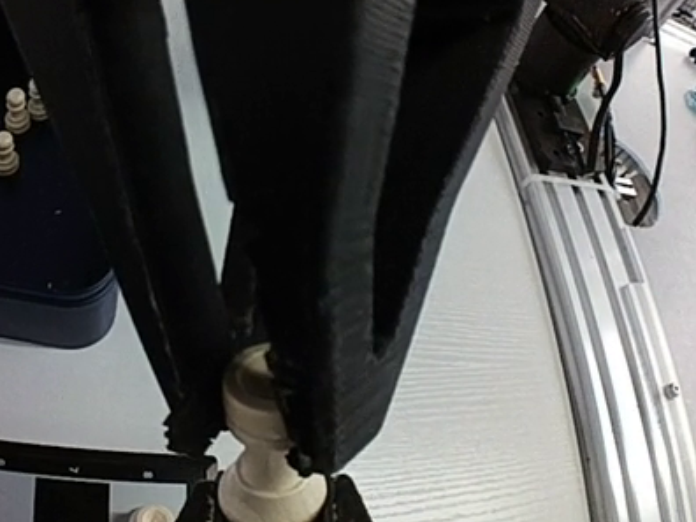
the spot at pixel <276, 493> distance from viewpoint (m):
0.080
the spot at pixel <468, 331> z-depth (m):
0.354
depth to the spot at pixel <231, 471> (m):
0.083
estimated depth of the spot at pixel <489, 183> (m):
0.425
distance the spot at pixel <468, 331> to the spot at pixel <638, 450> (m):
0.142
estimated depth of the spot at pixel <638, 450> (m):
0.344
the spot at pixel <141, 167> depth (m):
0.059
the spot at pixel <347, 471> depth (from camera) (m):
0.286
